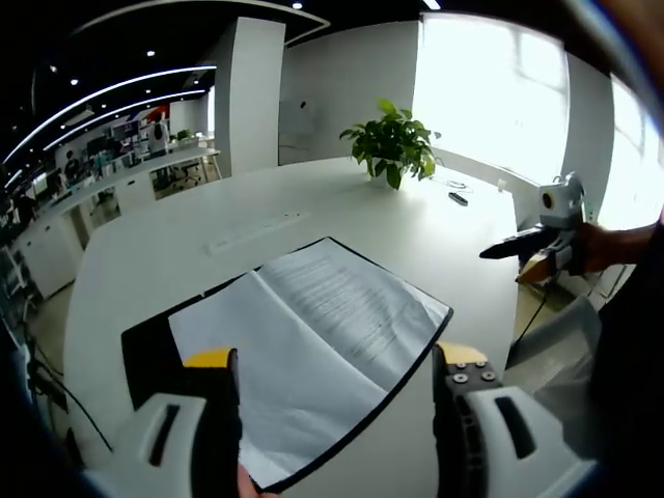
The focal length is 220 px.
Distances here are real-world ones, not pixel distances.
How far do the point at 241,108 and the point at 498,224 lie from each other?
9.176 ft

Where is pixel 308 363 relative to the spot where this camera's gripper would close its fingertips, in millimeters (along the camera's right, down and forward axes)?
(-36, 83, 126)

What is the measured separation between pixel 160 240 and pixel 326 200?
532 millimetres

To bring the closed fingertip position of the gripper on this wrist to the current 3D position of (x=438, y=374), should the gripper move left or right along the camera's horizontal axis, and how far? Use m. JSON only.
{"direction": "right", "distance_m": 0.044}

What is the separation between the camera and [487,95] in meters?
1.411

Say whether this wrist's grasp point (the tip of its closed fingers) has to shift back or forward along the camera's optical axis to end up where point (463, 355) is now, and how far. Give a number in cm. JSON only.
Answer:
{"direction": "back", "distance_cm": 3.2}

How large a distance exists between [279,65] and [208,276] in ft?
10.005

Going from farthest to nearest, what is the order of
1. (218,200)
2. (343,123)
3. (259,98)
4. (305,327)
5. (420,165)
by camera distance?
(343,123) → (259,98) → (420,165) → (218,200) → (305,327)

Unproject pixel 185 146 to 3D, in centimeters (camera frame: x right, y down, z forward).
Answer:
(-292.0, -199.2, 319.0)

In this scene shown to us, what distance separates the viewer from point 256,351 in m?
0.251

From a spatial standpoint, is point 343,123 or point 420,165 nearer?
point 420,165

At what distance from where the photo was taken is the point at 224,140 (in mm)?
2300

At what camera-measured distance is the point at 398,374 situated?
0.231m

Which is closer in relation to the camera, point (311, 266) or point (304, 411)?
point (304, 411)

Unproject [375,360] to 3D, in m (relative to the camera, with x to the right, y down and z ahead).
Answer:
(0.051, 0.141, 0.248)

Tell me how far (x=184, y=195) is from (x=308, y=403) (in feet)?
2.941

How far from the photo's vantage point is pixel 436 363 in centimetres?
9.1

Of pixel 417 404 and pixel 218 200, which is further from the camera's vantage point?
pixel 218 200

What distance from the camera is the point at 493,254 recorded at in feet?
0.891

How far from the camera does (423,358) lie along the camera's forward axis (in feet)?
0.844

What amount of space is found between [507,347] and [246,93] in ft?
10.012

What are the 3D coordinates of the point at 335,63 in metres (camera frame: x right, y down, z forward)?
(0.012, -2.585, 2.244)

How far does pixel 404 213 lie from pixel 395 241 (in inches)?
7.51

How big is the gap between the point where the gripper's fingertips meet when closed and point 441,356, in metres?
0.056

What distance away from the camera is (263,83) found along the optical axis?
6.860 feet

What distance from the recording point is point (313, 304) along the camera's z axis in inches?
12.64

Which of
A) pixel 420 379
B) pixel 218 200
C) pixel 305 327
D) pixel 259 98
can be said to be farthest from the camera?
pixel 259 98
